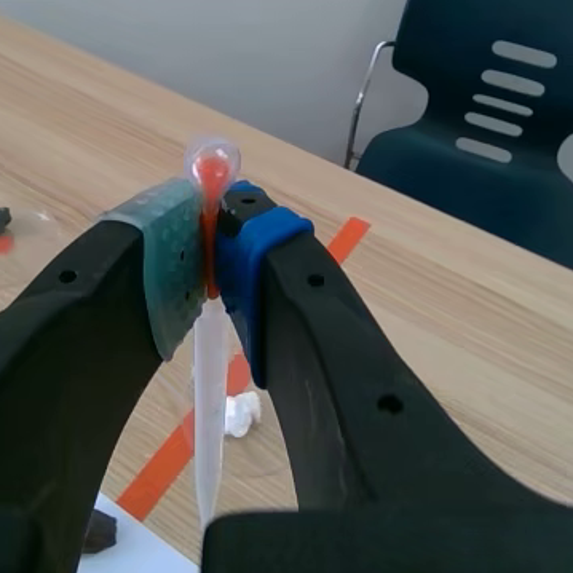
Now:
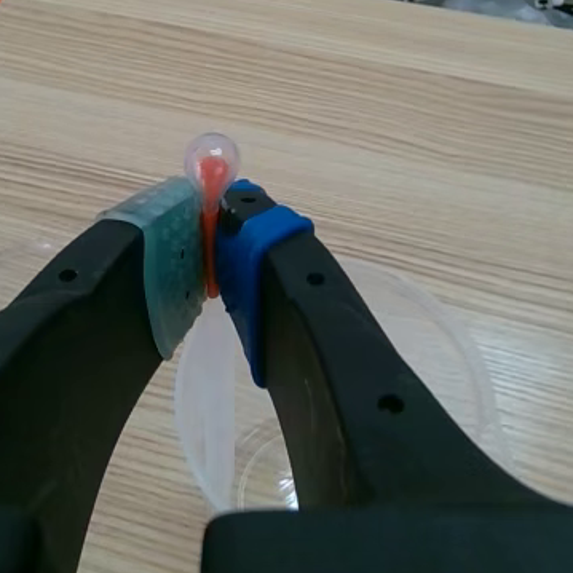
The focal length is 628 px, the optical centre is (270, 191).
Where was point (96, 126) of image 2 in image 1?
[447, 367]
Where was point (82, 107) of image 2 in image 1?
[435, 347]
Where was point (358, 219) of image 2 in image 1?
out of view
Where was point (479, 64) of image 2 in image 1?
out of view
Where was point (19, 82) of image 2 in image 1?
[387, 312]
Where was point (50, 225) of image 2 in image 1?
hidden
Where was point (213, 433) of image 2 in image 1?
out of view
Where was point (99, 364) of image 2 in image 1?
on the gripper
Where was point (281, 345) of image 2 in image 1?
on the gripper
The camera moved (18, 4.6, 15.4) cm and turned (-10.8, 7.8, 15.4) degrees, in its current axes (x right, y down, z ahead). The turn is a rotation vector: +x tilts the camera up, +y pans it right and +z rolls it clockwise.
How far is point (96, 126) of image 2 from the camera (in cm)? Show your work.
Match in image 1: (447, 367)
Lens distortion: small
Without the rotation = (447, 367) rotated by (10.8, -7.8, -15.4) degrees = (377, 204)
Parallax in x = 377 - 96 = 281 px
Pixels from centre = 377 - 270 = 107 px
Depth = (focal length × move right - pixels from centre × move ahead) / parallax = (628 × 18 - 107 × 15.4) / 281 = (11304 - 1647.8) / 281 = 9656.2 / 281 = 34.4 cm
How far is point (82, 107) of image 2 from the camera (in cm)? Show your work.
Match in image 1: (435, 347)
Lens distortion: small
Without the rotation = (435, 347) rotated by (10.8, -7.8, -15.4) degrees = (362, 189)
Parallax in x = 362 - 82 = 280 px
Pixels from centre = 362 - 270 = 92 px
Depth = (focal length × move right - pixels from centre × move ahead) / parallax = (628 × 18 - 92 × 15.4) / 280 = (11304 - 1416.8) / 280 = 9887.2 / 280 = 35.3 cm
